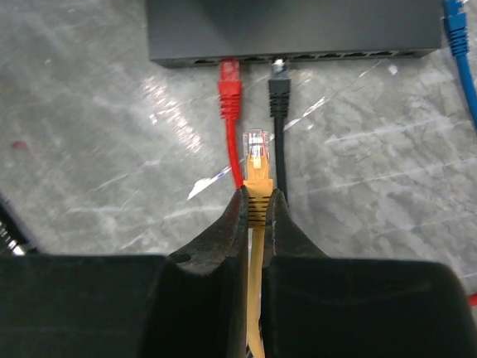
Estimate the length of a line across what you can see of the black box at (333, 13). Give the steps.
Physical span ≈ 15.7 cm
Endpoints: (146, 13), (440, 13)
Span in the image = 440 - 146 = 294 px
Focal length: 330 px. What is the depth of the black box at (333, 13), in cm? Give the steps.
Distance = focal length · physical span / span in the image = 330 · 15.7 / 294 = 17.6 cm
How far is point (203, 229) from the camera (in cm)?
21.3
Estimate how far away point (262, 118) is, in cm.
20.4
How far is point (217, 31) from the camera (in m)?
0.176
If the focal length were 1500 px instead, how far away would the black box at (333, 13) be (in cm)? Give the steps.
Distance = focal length · physical span / span in the image = 1500 · 15.7 / 294 = 80.1 cm
